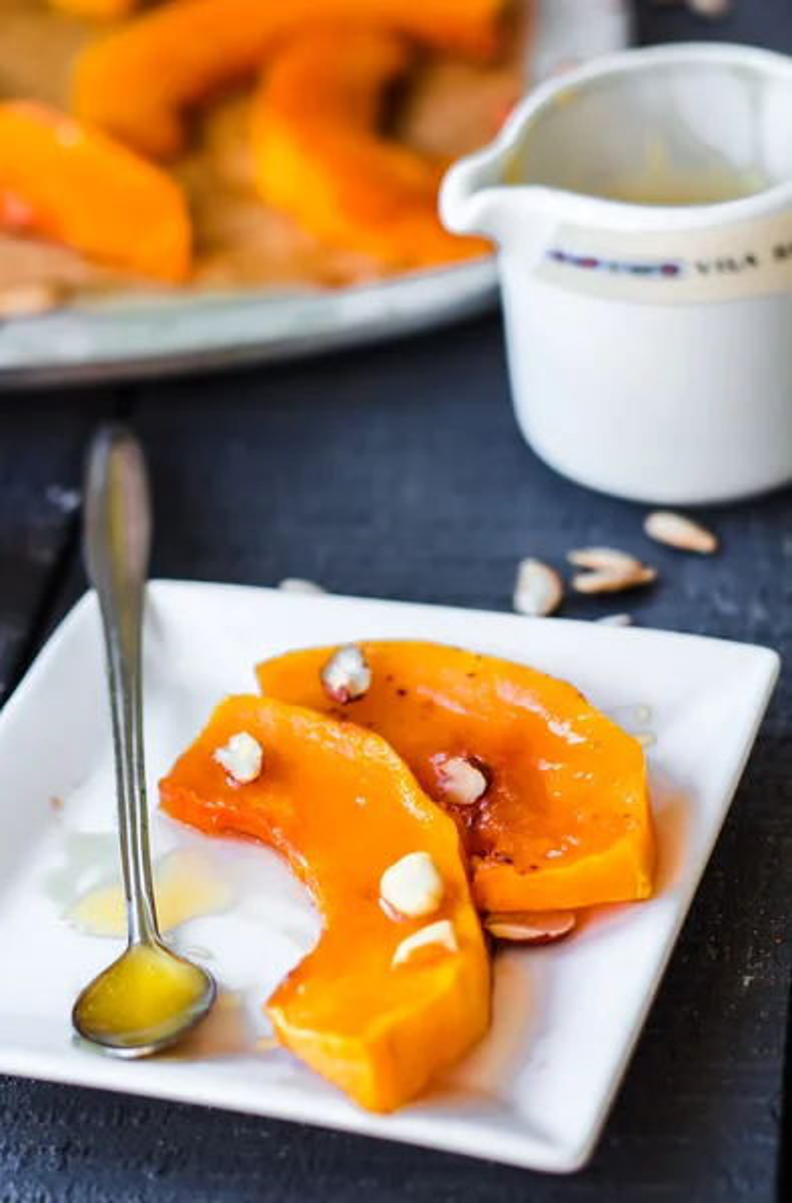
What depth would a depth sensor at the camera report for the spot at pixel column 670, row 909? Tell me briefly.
48.4 cm or so.
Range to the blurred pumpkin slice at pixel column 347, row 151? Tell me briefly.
Maybe 74.3 cm.
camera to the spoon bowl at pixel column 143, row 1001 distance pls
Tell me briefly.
About 48.0 cm from the camera.
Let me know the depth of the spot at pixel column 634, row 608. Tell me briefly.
Approximately 61.1 cm.
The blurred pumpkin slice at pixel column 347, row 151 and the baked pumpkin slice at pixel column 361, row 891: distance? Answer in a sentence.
They're about 31.1 cm apart.
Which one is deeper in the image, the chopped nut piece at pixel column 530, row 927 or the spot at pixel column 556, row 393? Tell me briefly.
The spot at pixel column 556, row 393, I'd say.
